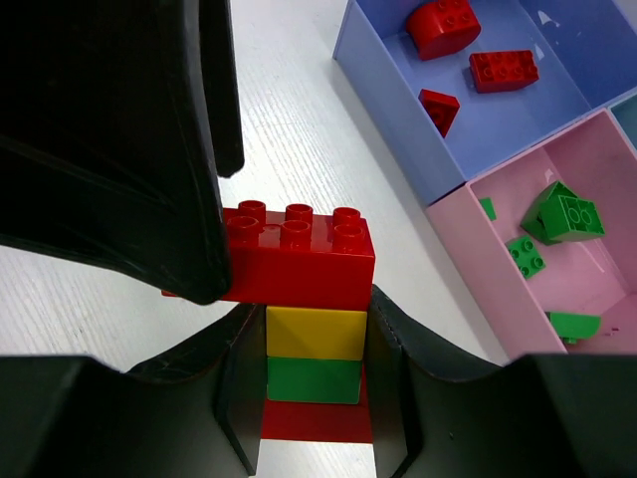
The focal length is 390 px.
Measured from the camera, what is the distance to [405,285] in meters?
0.33

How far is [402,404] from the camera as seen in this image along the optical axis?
0.07 m

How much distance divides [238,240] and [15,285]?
9.90 inches

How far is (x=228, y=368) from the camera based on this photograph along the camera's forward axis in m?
0.08

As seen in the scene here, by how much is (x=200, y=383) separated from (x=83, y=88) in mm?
56

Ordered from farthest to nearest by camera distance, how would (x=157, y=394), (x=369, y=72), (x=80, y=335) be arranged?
(x=369, y=72) → (x=80, y=335) → (x=157, y=394)

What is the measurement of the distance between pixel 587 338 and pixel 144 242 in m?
0.34

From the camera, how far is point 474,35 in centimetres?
35.9

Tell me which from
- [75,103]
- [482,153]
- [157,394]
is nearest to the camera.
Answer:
[157,394]

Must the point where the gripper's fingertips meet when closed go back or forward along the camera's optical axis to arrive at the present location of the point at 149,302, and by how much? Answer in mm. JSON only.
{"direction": "forward", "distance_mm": 141}

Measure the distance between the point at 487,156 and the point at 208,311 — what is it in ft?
0.92

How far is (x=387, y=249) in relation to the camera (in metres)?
0.33

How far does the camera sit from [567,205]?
1.041ft

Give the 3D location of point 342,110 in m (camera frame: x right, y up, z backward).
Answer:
(0.025, 0.114, -0.350)

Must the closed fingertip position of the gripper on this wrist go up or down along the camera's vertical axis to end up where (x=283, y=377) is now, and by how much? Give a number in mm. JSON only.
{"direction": "down", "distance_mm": 26}

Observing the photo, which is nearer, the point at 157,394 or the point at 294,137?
the point at 157,394

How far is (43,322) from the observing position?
0.28 meters

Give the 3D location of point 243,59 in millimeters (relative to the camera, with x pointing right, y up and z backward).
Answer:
(-63, 157, -343)

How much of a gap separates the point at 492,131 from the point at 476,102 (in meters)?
0.03

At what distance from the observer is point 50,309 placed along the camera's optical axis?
0.28 metres

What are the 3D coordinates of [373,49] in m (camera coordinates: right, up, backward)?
(0.045, 0.144, -0.298)

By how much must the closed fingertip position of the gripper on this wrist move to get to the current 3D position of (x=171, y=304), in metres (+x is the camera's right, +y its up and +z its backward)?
(-0.107, -0.029, -0.144)

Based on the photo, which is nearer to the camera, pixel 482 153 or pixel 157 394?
pixel 157 394

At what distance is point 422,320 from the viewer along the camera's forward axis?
323 mm

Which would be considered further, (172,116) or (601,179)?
(601,179)

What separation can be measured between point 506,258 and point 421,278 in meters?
0.08

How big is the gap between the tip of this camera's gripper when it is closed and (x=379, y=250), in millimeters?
188
